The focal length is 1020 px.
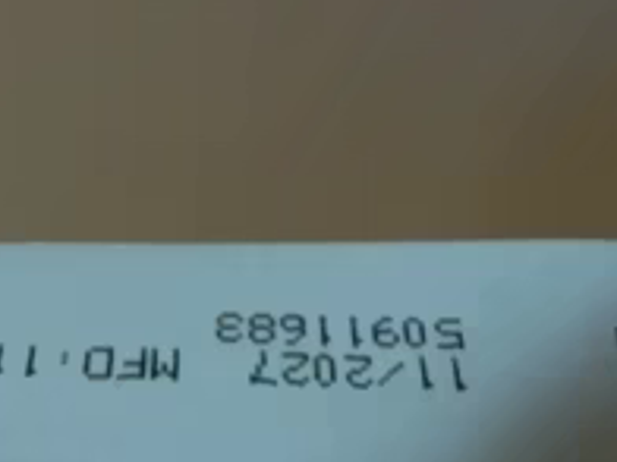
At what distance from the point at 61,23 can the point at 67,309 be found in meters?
0.17

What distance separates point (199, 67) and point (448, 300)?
7.06 inches

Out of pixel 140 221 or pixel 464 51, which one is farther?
pixel 140 221

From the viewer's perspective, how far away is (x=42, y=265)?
84 millimetres

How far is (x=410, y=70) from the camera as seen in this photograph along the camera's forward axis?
24.6 centimetres

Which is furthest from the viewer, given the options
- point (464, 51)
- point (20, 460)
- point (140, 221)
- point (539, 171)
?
point (140, 221)

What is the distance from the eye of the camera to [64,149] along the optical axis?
0.971 ft

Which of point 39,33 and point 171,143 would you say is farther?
point 171,143

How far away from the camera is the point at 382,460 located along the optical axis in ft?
0.25

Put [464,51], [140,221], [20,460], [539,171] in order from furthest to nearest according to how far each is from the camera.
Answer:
[140,221]
[539,171]
[464,51]
[20,460]

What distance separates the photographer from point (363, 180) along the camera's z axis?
0.30 metres

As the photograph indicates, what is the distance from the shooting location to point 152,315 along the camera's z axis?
81 mm

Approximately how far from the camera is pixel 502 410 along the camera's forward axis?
0.08 meters

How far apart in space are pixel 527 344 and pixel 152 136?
0.21m

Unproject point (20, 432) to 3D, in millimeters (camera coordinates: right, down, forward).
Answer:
(-21, 15, 76)

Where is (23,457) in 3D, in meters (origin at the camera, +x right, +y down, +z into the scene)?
(-0.021, 0.016, 0.075)

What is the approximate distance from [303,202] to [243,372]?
0.24 metres

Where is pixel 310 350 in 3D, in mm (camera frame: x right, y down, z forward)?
(0, 9, 79)

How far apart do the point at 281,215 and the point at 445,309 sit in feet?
0.80

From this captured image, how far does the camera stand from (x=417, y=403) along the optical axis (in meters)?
0.08

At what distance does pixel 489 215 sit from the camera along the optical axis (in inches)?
12.31

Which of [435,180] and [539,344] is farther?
[435,180]

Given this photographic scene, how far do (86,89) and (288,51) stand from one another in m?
0.06
